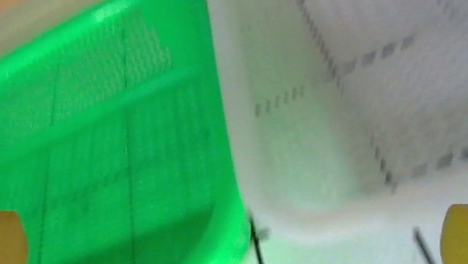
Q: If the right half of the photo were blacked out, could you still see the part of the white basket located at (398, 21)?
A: no
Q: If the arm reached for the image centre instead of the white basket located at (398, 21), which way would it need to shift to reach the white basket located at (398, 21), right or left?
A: right
